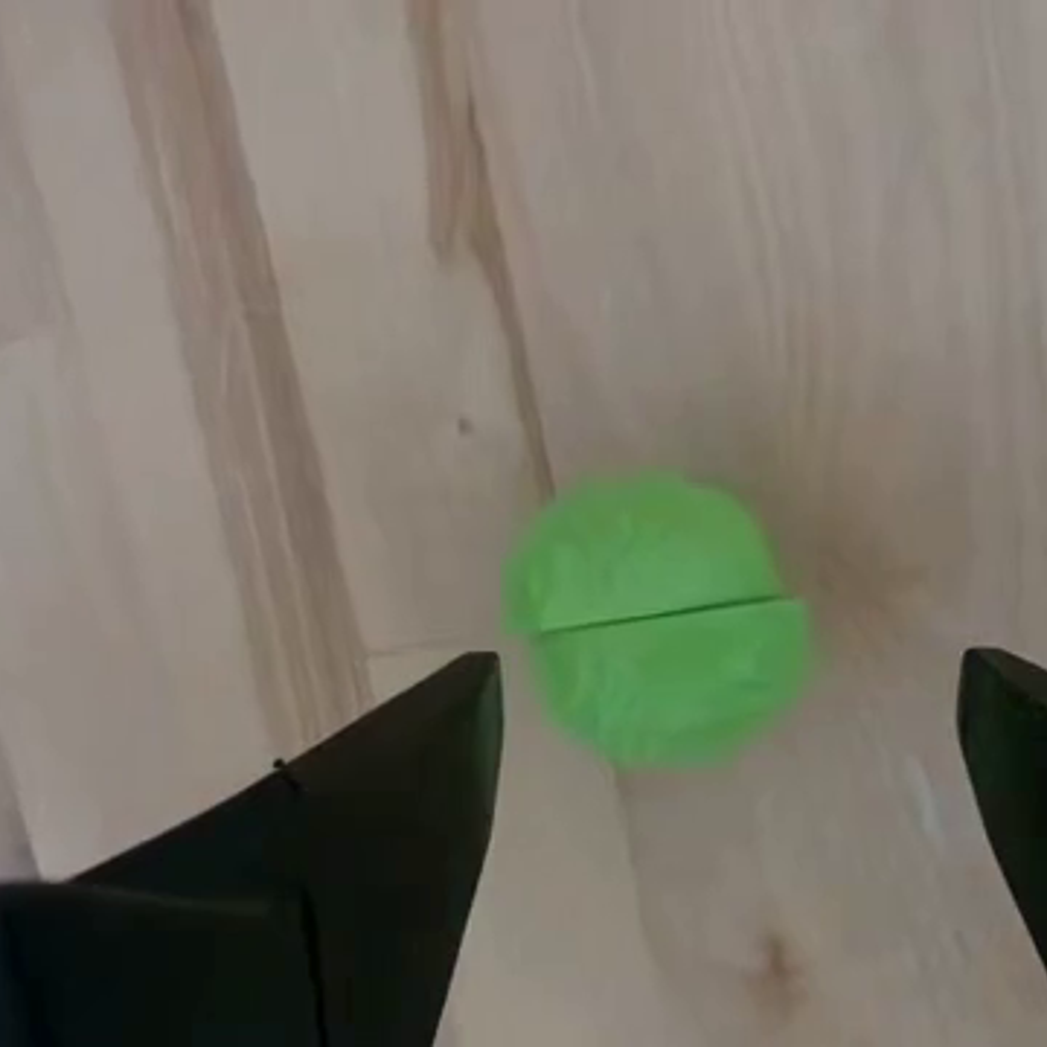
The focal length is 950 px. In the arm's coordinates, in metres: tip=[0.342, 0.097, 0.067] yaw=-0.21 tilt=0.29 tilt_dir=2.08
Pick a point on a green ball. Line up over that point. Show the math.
Green ball: pixel (664, 623)
Where the gripper would land: (750, 617)
Gap right in the picture ≈ -0.013 m
Gap up in the picture ≈ -0.002 m
Picture right, in the arm's axes = (cos(yaw), sin(yaw)) = (cos(-0.21), sin(-0.21)) = (0.978, -0.208)
Picture up, in the arm's axes = (-sin(yaw), cos(yaw)) = (0.208, 0.978)
Move = gap right * picture right + gap up * picture up = -0.013 * (0.978, -0.208) + (-0.002) * (0.208, 0.978) = (-0.013, 0.001) m
Goal = tip + move = (0.342, 0.097) + (-0.013, 0.001) = (0.329, 0.098) m
Length of the move = sqrt((-0.013)^2 + 0.001^2) = 0.013 m
Lined up before moving (within 0.02 m)? 0.013 < 0.02, so yes
